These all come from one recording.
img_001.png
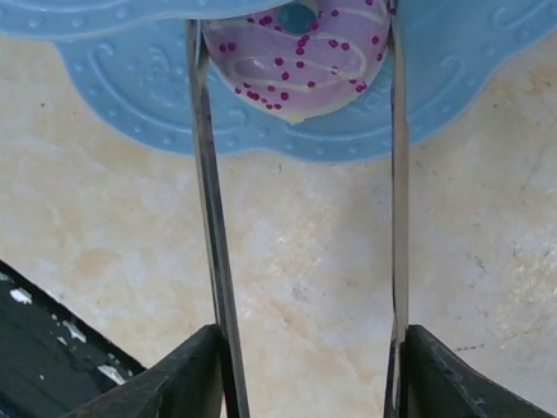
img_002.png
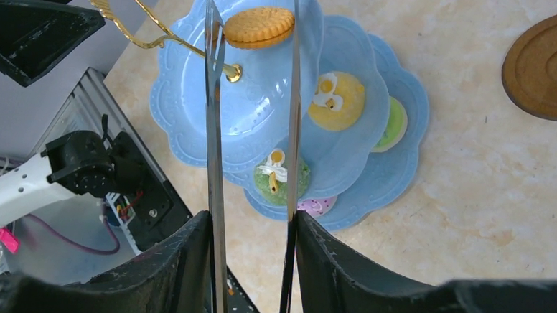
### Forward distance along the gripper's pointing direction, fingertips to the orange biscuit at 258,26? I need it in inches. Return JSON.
{"answer_in": 4}

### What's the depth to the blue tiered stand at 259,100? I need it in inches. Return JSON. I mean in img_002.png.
{"answer_in": 9}

